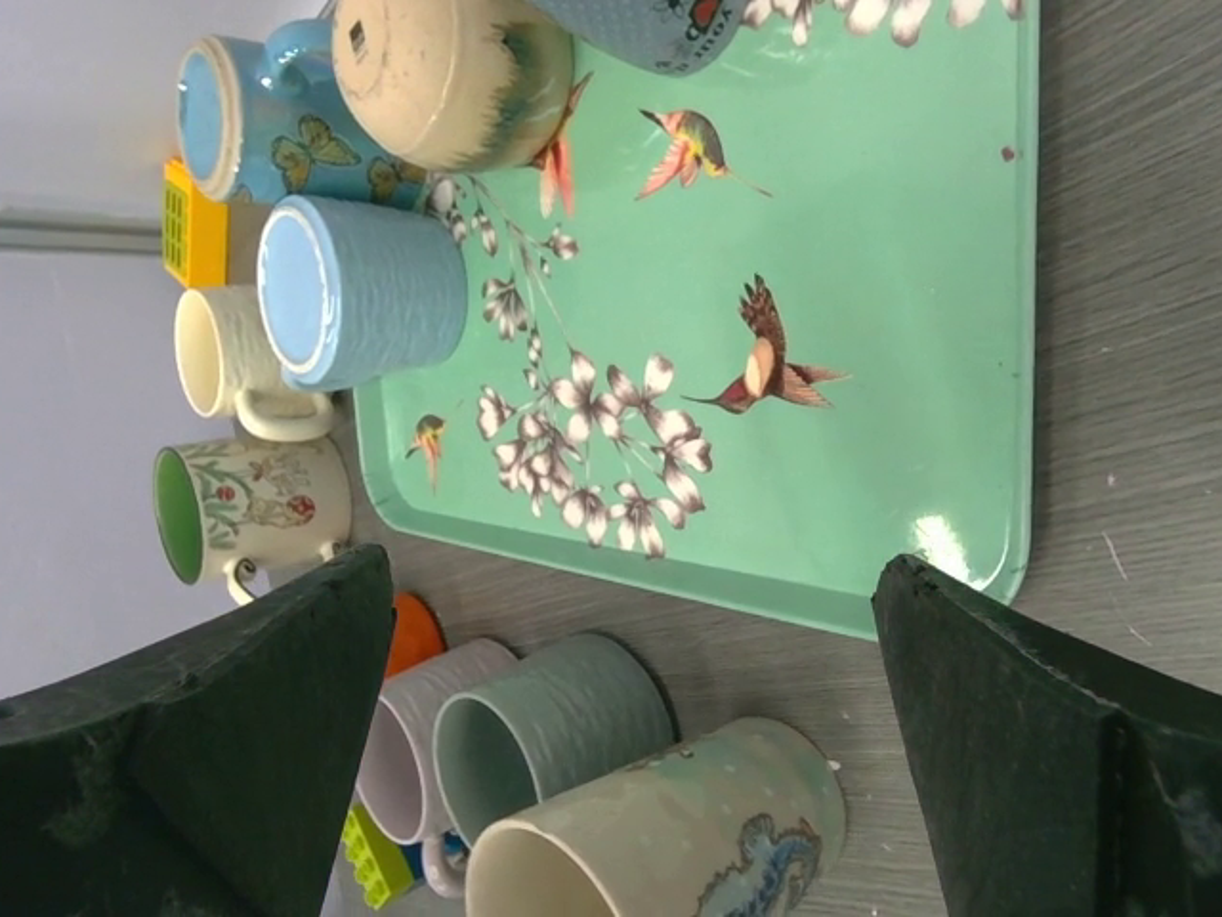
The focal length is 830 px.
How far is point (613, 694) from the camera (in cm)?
40.5
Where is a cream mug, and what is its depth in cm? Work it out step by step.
Location: (228, 367)
Edges: (186, 291), (285, 440)
Apparent size = √((285 − 186)² + (440 − 291)²) = 179 px
Physical size ≈ 12.7 cm
Depth = focal length × physical size / apparent size = 830 × 12.7 / 179 = 58.9 cm
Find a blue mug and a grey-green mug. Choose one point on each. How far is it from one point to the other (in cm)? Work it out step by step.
Blue mug: at (363, 272), depth ≈ 43.0 cm
Grey-green mug: at (566, 717), depth ≈ 38.5 cm
Offset across the image ≈ 24.4 cm
Depth offset = 43.0 − 38.5 = 4.5 cm
Distance = √(offset across the image² + depth offset²) = √(24.4² + 4.5²) = 24.8 cm
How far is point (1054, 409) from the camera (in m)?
0.272
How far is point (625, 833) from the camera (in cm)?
27.8
